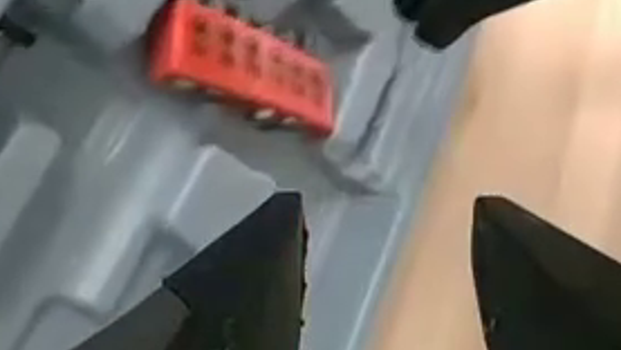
(1) Under 10 cm from the camera, the spot at (404, 232)? Write 1 for yes and 0 for no.
Solution: 0
(2) Under 4 cm from the camera, the spot at (595, 279)? Write 1 for yes and 0 for no.
Solution: 0
(3) Under 8 cm from the camera, the red bit holder at (245, 70)? Write 1 for yes and 0 for no.
Solution: 0
